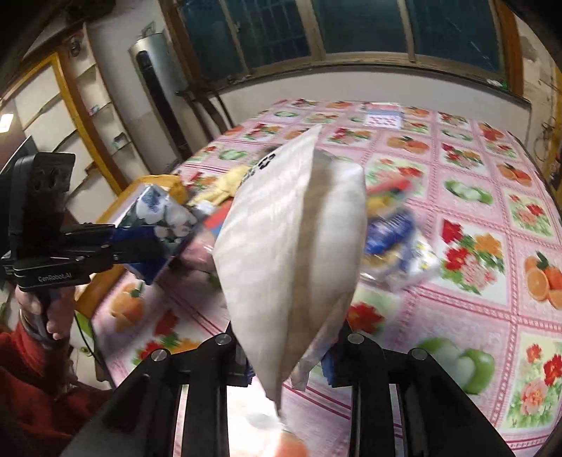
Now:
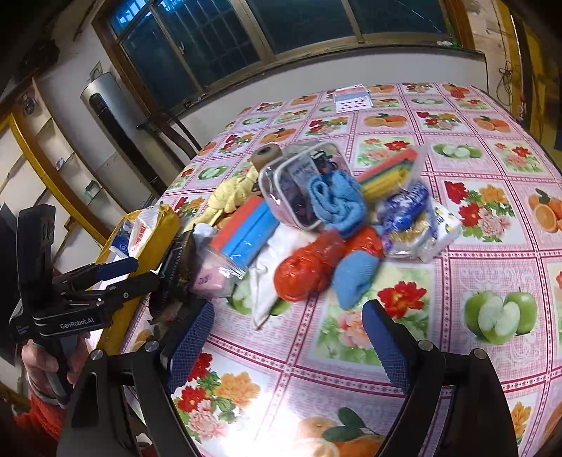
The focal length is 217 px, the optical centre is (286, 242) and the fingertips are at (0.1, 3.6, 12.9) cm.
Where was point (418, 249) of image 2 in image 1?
[385, 276]
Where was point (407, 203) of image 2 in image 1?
[384, 229]
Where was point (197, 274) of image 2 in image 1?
[186, 245]
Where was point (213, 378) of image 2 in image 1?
[173, 338]
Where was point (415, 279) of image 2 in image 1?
[376, 304]
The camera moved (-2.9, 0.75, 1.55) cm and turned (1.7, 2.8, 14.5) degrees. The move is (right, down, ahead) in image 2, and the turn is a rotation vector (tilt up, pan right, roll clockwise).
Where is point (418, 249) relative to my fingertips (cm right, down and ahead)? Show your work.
Same point in image 1: (385, 276)
Lens distortion: too large to triangulate
Estimated depth ~ 14.8 cm
Right of the camera ~ 10.3 cm
Down from the camera ~ 0.5 cm
From the fingertips = (right, down, depth) - fingertips = (10.3, 0.5, 14.8) - (0.1, 3.6, 12.9) = (10.2, -3.1, 1.9) cm
Between the fingers? no
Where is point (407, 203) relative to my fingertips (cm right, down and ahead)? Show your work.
Same point in image 1: (384, 229)
Lens distortion: too large to triangulate
Estimated depth ~ 15.0 cm
Right of the camera ~ 9.6 cm
Down from the camera ~ -3.1 cm
From the fingertips = (right, down, depth) - fingertips = (9.6, -3.1, 15.0) - (0.1, 3.6, 12.9) = (9.5, -6.7, 2.1) cm
Between the fingers? no
